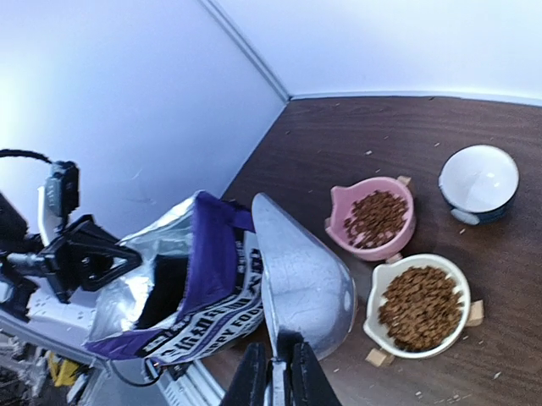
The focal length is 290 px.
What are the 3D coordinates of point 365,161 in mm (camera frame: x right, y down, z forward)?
(175, -76, 537)

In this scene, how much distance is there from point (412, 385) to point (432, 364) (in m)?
0.037

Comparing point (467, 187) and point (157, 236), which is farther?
point (467, 187)

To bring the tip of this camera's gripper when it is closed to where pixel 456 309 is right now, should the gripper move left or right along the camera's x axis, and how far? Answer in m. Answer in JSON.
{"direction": "right", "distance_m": 0.214}

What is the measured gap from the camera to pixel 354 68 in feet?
2.064

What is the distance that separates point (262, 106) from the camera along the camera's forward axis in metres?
0.850

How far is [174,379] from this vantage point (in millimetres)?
494

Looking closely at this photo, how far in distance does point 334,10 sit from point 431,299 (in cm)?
56.6

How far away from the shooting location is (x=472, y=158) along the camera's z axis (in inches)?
13.62

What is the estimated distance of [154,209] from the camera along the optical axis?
27.73 inches

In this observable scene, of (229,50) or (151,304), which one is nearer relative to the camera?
(151,304)

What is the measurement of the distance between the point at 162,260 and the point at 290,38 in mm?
630

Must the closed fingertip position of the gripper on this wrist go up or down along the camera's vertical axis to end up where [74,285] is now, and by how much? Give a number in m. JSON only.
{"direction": "down", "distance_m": 0.038}

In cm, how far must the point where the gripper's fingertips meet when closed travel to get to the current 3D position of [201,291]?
14.5

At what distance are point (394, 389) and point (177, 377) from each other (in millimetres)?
425

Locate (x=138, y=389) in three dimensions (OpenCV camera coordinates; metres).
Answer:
(-0.328, 0.452, 0.532)

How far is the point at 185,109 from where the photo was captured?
2.302 feet

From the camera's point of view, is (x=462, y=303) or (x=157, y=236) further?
(x=462, y=303)

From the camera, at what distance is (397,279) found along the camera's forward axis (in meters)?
0.344

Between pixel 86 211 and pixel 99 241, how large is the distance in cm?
42.9

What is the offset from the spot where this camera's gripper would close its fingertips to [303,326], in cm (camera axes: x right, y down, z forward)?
(0.8, -1.1, 0.2)

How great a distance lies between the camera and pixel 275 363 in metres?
0.076

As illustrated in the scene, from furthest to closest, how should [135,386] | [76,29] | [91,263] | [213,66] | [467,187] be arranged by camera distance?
1. [213,66]
2. [135,386]
3. [76,29]
4. [467,187]
5. [91,263]

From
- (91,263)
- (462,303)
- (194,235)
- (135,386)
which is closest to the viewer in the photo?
(194,235)

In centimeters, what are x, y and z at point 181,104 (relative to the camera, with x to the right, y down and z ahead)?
(-24.3, -25.1, 69.2)

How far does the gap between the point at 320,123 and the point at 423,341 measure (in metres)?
0.550

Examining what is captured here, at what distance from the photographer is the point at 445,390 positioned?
0.825 ft
